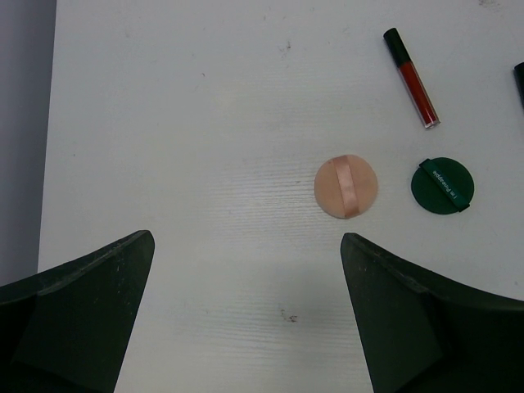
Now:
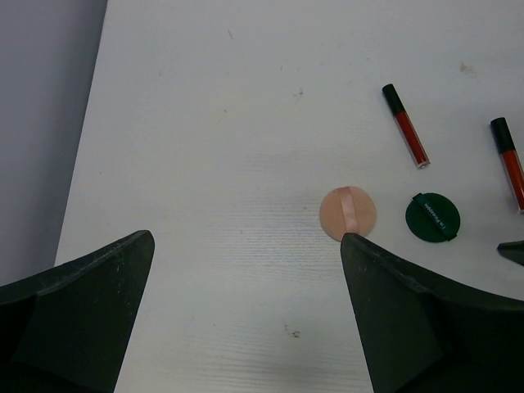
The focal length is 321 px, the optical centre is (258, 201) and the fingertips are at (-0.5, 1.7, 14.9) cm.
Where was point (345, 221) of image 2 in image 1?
[343, 196]
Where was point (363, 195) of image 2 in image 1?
[362, 164]
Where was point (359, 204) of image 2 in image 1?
[357, 175]
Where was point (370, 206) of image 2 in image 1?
[371, 177]
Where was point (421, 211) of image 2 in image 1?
[428, 180]
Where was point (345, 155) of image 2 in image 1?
[342, 119]
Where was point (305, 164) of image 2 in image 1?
[297, 132]
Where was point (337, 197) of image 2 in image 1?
[333, 169]
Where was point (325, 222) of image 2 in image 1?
[320, 197]
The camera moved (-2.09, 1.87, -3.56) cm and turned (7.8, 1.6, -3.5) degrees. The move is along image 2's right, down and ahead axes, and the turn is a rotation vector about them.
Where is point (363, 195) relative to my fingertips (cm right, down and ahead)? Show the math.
Same point in image 1: (362, 164)
Lens distortion: small
With the camera's turn undone = (362, 164) rotated by (-7.8, -1.6, 3.5) degrees = (352, 214)
Shift in y = 214 - 195 = 19 px
Pixels from centre = 214 - 201 = 13 px
Depth = (focal length * move down - pixels from centre * move ahead) / shift = (321 * 1.87 - 13 * (-3.56)) / 19 = (600.27 - (-46.28)) / 19 = 646.55 / 19 = 34.0 cm
Right of the camera = (x - centre x) * depth / focal length = (363 - 258) * 34.0 / 321 = 11.1 cm
Down from the camera = (y - centre y) * depth / focal length = (195 - 201) * 34.0 / 321 = -0.6 cm
Offset = (right, down, depth) - fingertips = (11.1, -0.6, 34.0) - (-0.5, 1.7, 14.9) = (11.6, -2.3, 19.1) cm
Is that point where the fingertips would close? no
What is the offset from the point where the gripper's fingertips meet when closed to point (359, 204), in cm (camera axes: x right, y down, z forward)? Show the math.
Same point in image 1: (357, 175)
Lens distortion: small
With the camera's turn undone = (357, 175) rotated by (-7.8, -1.6, 3.5) degrees = (347, 225)
Shift in y = 225 - 204 = 21 px
Pixels from centre = 225 - 201 = 24 px
Depth = (focal length * move down - pixels from centre * move ahead) / shift = (321 * 1.87 - 24 * (-3.56)) / 21 = (600.27 - (-85.44)) / 21 = 685.71 / 21 = 32.7 cm
Right of the camera = (x - centre x) * depth / focal length = (359 - 258) * 32.7 / 321 = 10.3 cm
Down from the camera = (y - centre y) * depth / focal length = (204 - 201) * 32.7 / 321 = 0.3 cm
Offset = (right, down, depth) - fingertips = (10.3, 0.3, 32.7) - (-0.5, 1.7, 14.9) = (10.8, -1.4, 17.8) cm
Is that point where the fingertips would close? no
